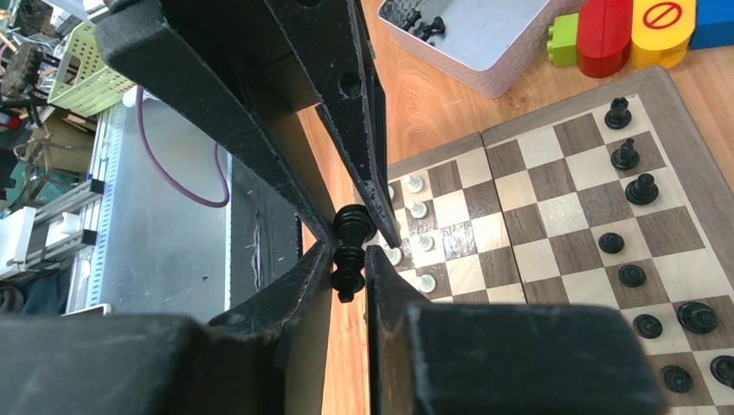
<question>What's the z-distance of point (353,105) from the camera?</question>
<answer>4.9 in.</answer>
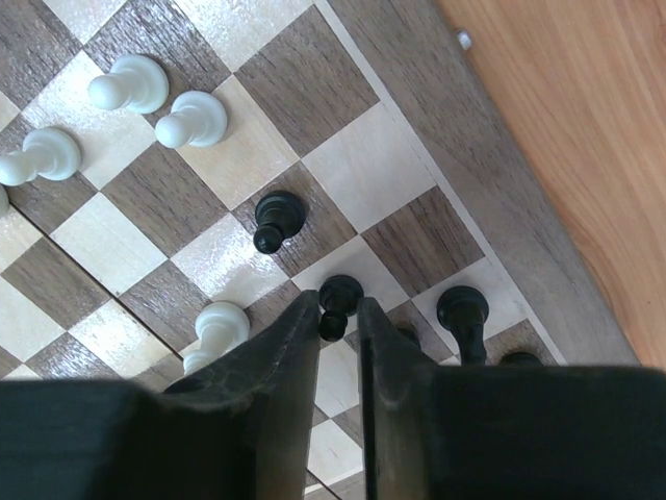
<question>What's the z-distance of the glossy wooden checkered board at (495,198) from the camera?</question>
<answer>5.4 in.</answer>
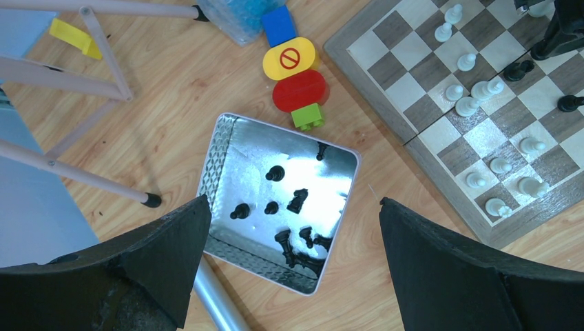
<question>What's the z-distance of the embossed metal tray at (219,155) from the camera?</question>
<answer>15.0 in.</answer>
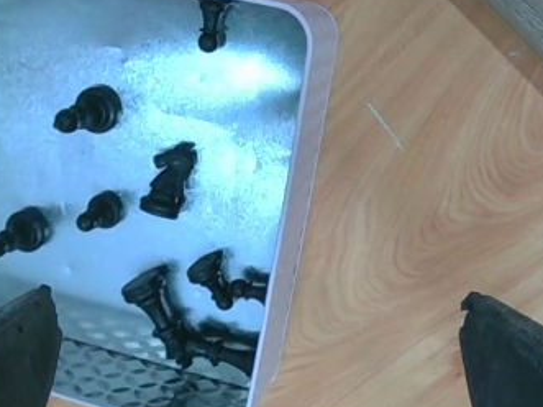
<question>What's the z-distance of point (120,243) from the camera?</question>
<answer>12.7 in.</answer>
